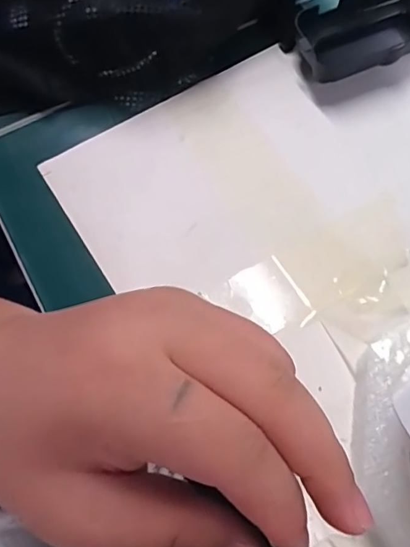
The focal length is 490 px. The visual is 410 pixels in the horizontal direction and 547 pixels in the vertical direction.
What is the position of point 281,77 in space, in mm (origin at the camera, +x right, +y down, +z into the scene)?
(53, -135, 328)

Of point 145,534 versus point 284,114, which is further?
point 284,114

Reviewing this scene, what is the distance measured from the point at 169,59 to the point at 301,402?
269mm

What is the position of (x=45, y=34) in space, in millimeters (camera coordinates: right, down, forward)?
(-97, -147, 308)

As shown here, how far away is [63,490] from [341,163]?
9.77 inches

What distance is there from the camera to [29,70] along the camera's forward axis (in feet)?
1.052

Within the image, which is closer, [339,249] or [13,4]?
[339,249]

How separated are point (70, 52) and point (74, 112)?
0.038 meters

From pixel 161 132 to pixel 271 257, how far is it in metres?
0.113

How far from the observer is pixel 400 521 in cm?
18.7

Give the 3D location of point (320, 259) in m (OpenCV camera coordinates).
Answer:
(0.067, -0.008, 0.275)

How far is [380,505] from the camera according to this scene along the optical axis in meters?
0.191

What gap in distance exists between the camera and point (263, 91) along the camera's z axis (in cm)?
32.3

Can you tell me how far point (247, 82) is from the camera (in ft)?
1.081

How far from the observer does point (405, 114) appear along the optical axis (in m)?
0.316

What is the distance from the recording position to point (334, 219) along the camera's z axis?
28.7 cm

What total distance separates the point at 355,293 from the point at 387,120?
0.132m

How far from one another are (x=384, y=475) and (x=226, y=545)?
3.79 inches

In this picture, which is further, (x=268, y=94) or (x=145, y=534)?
(x=268, y=94)

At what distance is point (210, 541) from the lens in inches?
4.99

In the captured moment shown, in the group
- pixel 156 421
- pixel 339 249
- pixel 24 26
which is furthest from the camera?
pixel 24 26

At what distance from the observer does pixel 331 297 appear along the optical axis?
0.865ft

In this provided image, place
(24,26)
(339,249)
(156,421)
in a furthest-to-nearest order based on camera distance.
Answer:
(24,26)
(339,249)
(156,421)
